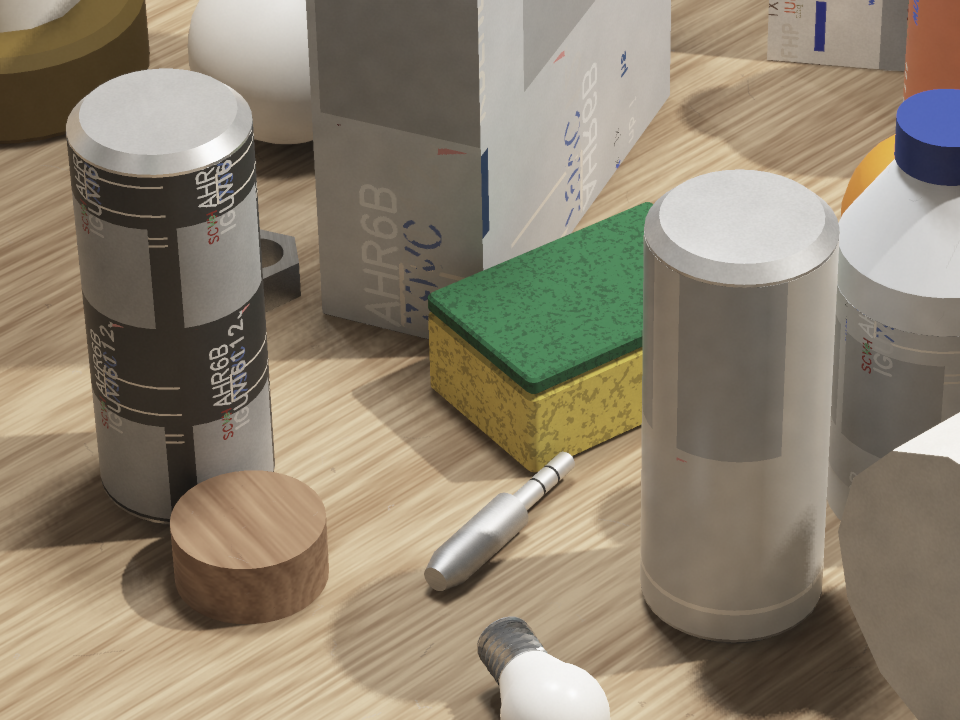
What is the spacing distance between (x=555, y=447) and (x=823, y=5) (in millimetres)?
248

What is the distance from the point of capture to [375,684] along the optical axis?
1.054 m

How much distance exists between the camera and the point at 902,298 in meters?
1.045

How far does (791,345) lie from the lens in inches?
39.39

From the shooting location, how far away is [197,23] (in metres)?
1.252

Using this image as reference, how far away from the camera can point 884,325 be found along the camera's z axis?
1.054m

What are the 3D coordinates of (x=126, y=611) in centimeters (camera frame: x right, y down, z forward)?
(-10.3, 7.3, 108.2)

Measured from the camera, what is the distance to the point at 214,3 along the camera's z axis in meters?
1.246

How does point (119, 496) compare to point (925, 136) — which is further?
point (119, 496)

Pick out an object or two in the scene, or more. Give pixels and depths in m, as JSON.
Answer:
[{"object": "cylinder", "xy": [249, 547], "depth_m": 1.072}, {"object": "sponge", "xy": [548, 342], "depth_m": 1.122}]

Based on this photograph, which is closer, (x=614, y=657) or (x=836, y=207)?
(x=614, y=657)

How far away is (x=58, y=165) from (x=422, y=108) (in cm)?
18.8

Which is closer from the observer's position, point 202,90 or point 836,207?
point 202,90

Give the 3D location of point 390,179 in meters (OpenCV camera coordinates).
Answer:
(-0.028, -0.056, 1.154)

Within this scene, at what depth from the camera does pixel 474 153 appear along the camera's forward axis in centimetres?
113.4

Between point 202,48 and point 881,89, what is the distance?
241 mm

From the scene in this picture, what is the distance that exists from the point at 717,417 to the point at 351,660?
0.439 ft

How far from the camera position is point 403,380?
1.169 meters
